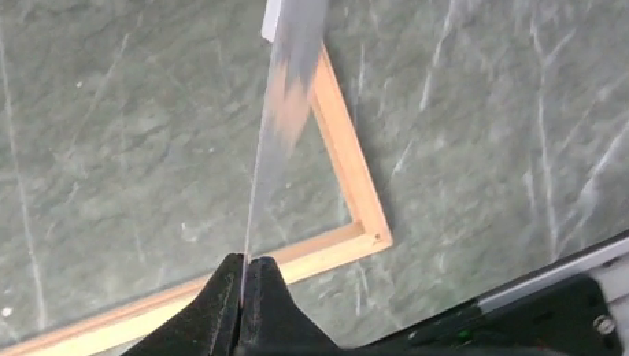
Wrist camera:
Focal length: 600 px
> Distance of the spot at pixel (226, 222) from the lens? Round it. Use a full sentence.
In camera coordinates, the spot at pixel (226, 222) has a depth of 0.41 m.
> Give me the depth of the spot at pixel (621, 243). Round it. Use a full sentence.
Measured from the camera, the spot at pixel (621, 243) is 0.43 m away.
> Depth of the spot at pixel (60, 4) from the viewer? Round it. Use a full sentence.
From the look of it, the spot at pixel (60, 4) is 0.37 m from the camera.
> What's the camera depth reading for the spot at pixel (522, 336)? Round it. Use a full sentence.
From the lens, the spot at pixel (522, 336) is about 0.42 m away.
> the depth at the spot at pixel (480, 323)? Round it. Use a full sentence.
The photo places the spot at pixel (480, 323) at a depth of 0.42 m.
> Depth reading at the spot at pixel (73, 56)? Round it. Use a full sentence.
Along the camera's viewing axis, the spot at pixel (73, 56) is 0.38 m out.
